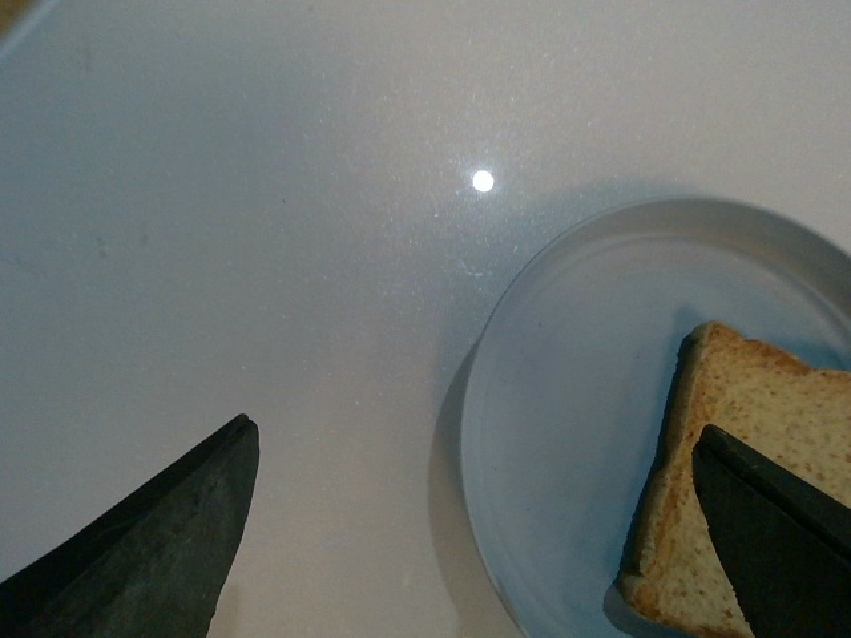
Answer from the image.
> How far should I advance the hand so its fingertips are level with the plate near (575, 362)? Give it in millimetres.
~106 mm
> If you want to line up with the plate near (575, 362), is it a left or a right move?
right
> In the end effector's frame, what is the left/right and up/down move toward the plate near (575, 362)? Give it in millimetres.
54 mm right; 54 mm down
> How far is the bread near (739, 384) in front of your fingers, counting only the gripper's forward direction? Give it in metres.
~0.088 m
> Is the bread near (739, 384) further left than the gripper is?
no
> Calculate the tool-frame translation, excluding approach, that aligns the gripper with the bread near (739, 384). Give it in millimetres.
113 mm right; 52 mm down
